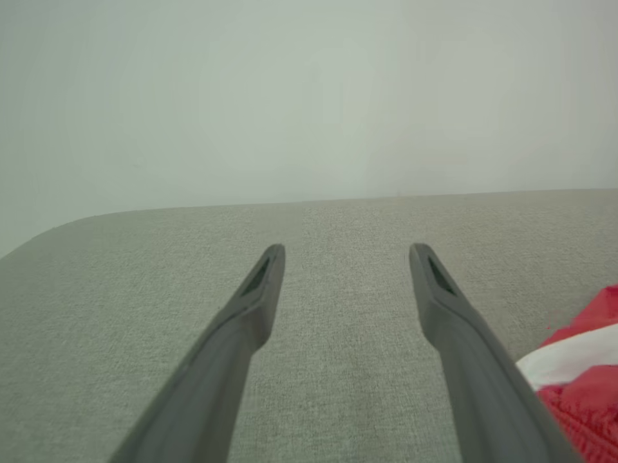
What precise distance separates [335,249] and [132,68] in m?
0.406

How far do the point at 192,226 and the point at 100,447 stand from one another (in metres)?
0.222

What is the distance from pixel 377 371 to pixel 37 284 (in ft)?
0.962

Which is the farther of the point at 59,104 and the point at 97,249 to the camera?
the point at 59,104

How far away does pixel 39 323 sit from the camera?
242 millimetres

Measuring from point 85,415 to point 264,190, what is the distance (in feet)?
1.351

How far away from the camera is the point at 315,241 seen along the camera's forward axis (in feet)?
0.984

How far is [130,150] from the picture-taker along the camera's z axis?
0.515 meters

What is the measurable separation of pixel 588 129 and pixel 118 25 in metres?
0.757

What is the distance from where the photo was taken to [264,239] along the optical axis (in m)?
0.311

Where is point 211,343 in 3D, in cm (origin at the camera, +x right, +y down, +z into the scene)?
(-2.2, 2.5, 7.3)

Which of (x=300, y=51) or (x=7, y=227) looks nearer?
(x=300, y=51)

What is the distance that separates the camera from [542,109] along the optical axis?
478 millimetres

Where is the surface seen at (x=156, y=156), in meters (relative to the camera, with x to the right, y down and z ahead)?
(-0.240, -0.120, 0.520)

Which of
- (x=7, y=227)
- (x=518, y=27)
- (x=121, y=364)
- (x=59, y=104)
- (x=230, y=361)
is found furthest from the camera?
(x=7, y=227)

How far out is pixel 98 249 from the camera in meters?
0.325

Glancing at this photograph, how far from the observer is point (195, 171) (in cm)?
53.3

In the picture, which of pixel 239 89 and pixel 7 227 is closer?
pixel 239 89

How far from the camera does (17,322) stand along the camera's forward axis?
9.71 inches

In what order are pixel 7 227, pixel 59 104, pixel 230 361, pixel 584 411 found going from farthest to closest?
pixel 7 227 > pixel 59 104 > pixel 584 411 > pixel 230 361

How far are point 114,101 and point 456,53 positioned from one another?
0.514m

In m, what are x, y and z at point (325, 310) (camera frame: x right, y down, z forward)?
(0.012, 0.055, 0.220)

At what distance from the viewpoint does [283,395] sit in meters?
0.173
